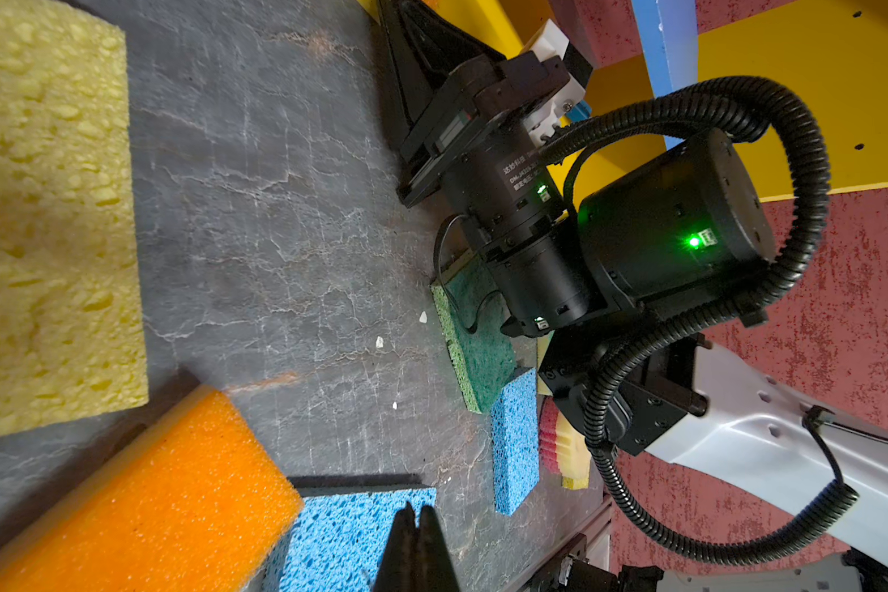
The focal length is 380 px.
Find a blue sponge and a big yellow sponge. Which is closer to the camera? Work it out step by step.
Blue sponge: pixel (515, 424), depth ~ 37.4 cm
Big yellow sponge: pixel (9, 339), depth ~ 10.8 cm
Depths: 10.8 < 37.4
Answer: big yellow sponge
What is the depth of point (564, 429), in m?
0.447
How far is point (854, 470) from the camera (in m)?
0.186
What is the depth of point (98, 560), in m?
0.121
